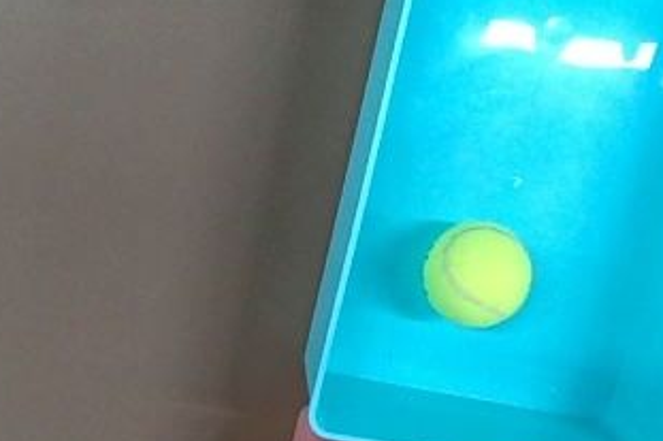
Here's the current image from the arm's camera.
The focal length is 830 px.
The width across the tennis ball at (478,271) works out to 0.063 m.
